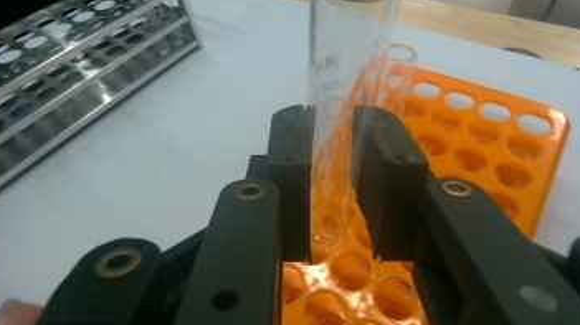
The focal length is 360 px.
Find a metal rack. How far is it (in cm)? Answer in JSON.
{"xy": [53, 56], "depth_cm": 28.6}
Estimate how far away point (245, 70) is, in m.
0.37
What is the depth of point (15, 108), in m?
0.29
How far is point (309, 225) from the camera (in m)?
0.08
